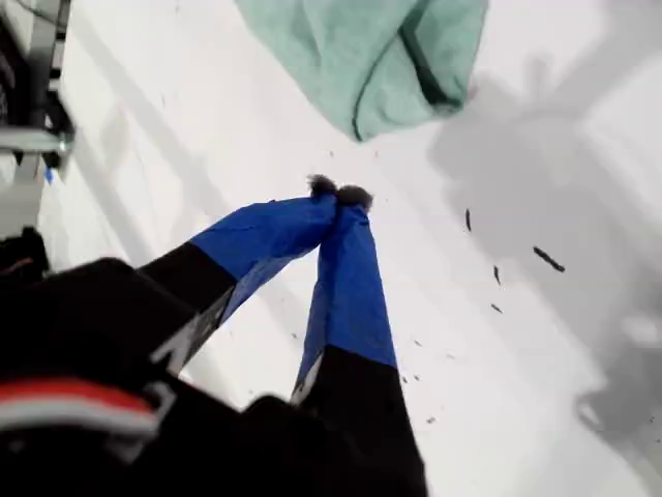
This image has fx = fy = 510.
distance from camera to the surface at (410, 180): 12.0 inches
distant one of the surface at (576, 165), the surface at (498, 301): The surface at (498, 301)
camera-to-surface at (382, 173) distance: 12.6 inches
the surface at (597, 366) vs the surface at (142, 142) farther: The surface at (142, 142)
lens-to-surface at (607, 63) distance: 8.7 inches
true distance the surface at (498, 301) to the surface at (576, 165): 3.2 inches
